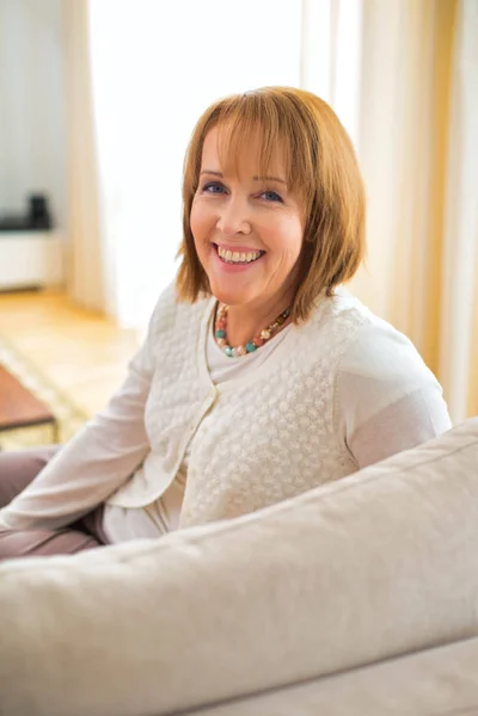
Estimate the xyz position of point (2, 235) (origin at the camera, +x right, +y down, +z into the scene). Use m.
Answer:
(-1.70, -0.88, 5.52)

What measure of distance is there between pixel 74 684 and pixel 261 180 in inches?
30.9

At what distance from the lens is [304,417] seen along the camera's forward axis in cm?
106

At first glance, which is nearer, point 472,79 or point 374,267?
point 472,79

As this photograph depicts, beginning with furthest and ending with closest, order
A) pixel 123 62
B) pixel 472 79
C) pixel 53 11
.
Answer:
pixel 53 11 → pixel 123 62 → pixel 472 79

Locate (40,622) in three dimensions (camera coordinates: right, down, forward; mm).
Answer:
(-132, 175, 507)

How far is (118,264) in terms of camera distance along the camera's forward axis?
15.6ft

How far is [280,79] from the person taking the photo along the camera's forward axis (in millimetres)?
2969

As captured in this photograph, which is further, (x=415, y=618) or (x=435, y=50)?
(x=435, y=50)

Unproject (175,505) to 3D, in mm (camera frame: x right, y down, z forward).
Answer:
(-107, 248, 1286)

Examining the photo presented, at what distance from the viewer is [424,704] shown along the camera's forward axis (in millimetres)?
539

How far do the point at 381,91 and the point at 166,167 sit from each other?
1.86 metres

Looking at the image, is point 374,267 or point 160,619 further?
point 374,267

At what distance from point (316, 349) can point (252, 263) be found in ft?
0.56

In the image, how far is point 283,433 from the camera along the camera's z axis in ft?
3.51

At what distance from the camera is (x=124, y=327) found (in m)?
4.75

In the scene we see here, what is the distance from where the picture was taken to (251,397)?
113cm

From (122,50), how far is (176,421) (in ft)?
12.4

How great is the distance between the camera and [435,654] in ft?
1.97

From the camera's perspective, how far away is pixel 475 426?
742mm

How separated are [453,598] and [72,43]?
506 centimetres

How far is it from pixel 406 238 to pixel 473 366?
47 centimetres

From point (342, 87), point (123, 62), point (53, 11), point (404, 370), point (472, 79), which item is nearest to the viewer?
point (404, 370)
